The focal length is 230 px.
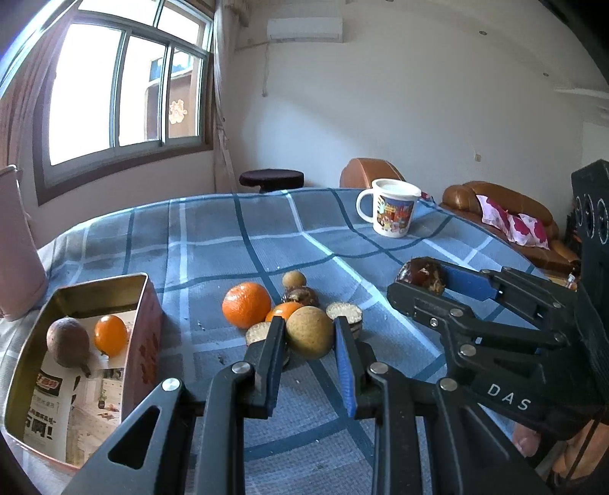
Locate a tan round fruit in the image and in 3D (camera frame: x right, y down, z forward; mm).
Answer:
(309, 331), at (1, 32, 104)

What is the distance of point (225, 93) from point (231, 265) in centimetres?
242.5

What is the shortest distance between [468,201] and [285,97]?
7.176 feet

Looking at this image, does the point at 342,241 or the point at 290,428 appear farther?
the point at 342,241

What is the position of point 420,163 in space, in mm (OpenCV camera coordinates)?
(1255, -1086, 2198)

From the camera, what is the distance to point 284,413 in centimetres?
14.0

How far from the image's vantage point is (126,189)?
3.489 feet

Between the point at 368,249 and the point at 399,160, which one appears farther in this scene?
the point at 399,160

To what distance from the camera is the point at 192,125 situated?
5.894 feet

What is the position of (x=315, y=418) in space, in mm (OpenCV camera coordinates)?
(6, 109, 138)

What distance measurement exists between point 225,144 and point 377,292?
2.405 metres

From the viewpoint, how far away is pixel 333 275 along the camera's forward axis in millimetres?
296

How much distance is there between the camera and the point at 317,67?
5.927ft

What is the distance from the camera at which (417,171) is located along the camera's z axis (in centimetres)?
224.9

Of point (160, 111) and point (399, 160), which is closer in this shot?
point (160, 111)

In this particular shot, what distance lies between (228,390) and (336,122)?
2.566 m

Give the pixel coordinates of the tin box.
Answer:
[145, 305]

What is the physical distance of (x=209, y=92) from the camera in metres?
1.705

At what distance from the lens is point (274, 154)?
92.93 inches
